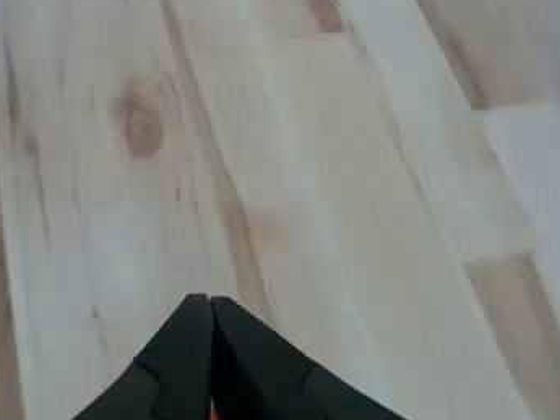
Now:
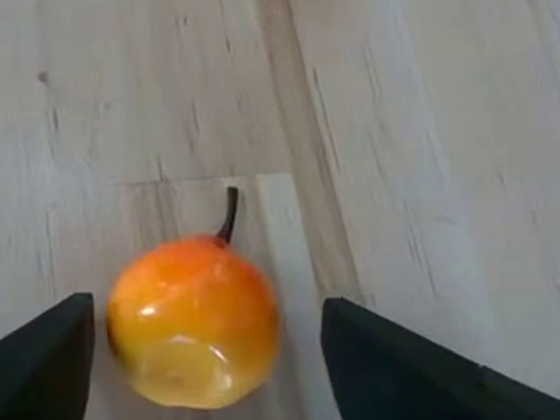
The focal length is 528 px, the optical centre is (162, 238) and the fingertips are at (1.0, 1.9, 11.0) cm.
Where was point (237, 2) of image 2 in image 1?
[214, 242]
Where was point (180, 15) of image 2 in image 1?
[178, 262]
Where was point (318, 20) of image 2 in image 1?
[271, 247]
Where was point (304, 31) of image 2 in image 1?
[261, 256]
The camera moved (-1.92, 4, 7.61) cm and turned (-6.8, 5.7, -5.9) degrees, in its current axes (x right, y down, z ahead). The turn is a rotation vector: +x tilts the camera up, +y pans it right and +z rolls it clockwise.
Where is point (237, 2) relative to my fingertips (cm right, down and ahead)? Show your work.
Same point in image 1: (214, 242)
Lens distortion: small
Corrected for the turn = (214, 242) rotated by (6.8, -5.7, 5.9) degrees = (164, 182)
Parallax in y = 182 - 2 = 180 px
Pixels from centre = 182 - 238 = -56 px
Depth = (focal length * move down - pixels from centre * move ahead) / parallax = (528 * 4 - (-56) * 7.61) / 180 = (2112 - (-426.16)) / 180 = 2538.16 / 180 = 14.1 cm
Right of the camera = (x - centre x) * depth / focal length = (237 - 162) * 14.1 / 528 = 2.0 cm
Down from the camera = (y - centre y) * depth / focal length = (2 - 238) * 14.1 / 528 = -6.3 cm
Offset = (right, down, depth) - fingertips = (2.0, -6.3, 14.1) - (1.0, 1.9, 11.0) = (1.0, -8.2, 3.1) cm
Is that point where the fingertips would close? no
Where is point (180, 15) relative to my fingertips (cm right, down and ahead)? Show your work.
Same point in image 1: (178, 262)
Lens distortion: small
Corrected for the turn = (178, 262) rotated by (6.8, -5.7, 5.9) degrees = (126, 198)
Parallax in y = 198 - 15 = 183 px
Pixels from centre = 198 - 238 = -40 px
Depth = (focal length * move down - pixels from centre * move ahead) / parallax = (528 * 4 - (-40) * 7.61) / 183 = (2112 - (-304.4)) / 183 = 2416.4 / 183 = 13.2 cm
Right of the camera = (x - centre x) * depth / focal length = (180 - 162) * 13.2 / 528 = 0.5 cm
Down from the camera = (y - centre y) * depth / focal length = (15 - 238) * 13.2 / 528 = -5.6 cm
Offset = (right, down, depth) - fingertips = (0.5, -5.6, 13.2) - (1.0, 1.9, 11.0) = (-0.5, -7.5, 2.2) cm
Is that point where the fingertips would close? no
